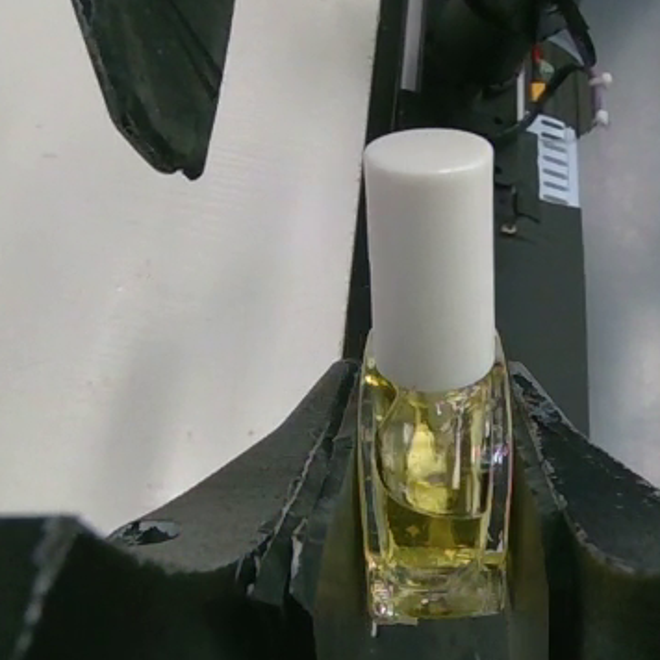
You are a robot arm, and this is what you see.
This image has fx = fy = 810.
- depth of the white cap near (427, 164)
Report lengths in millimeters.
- The white cap near (427, 164) sits about 101 millimeters away.
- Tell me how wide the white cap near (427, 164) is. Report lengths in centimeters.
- Probably around 1.6 centimeters.
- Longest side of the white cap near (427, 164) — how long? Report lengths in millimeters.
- Roughly 36 millimeters.
